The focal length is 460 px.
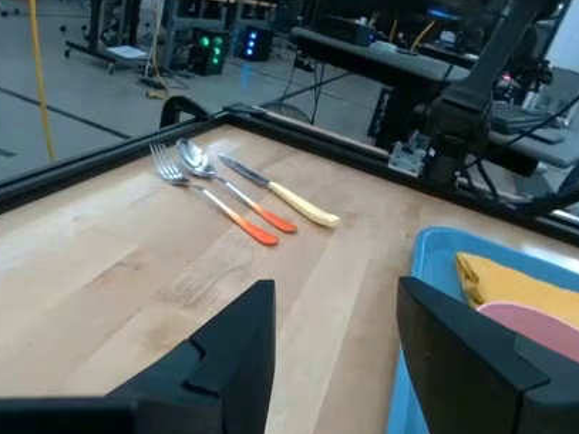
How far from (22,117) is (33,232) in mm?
2755

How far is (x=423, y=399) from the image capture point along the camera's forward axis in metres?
0.091

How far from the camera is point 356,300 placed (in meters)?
0.413

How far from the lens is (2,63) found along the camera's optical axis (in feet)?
11.360

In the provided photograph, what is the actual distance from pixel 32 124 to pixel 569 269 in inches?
110.34

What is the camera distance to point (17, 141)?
2406mm

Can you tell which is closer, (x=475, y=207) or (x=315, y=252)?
(x=315, y=252)

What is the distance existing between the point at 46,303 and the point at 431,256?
0.396 m

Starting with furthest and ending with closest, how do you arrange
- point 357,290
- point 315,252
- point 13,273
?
point 315,252
point 357,290
point 13,273

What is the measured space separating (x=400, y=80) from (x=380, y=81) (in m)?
0.060

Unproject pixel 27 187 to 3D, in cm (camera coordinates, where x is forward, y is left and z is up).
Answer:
(41.9, 24.0, 2.7)

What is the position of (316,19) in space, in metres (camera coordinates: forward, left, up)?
(1.297, -0.077, 0.561)

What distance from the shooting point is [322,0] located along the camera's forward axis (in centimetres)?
128.2

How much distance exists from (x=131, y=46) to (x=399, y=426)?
4.287m

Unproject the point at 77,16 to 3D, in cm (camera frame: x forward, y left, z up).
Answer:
(464.5, 216.2, 204.6)

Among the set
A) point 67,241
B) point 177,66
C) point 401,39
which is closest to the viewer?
point 67,241

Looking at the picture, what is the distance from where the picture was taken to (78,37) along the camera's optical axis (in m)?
4.279

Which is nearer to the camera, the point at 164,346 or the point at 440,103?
the point at 164,346

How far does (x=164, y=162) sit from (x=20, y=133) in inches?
93.28

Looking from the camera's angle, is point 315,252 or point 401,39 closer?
point 315,252

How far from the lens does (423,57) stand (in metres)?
1.273

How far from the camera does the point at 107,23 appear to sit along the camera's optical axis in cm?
391.9

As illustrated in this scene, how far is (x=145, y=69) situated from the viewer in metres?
3.779
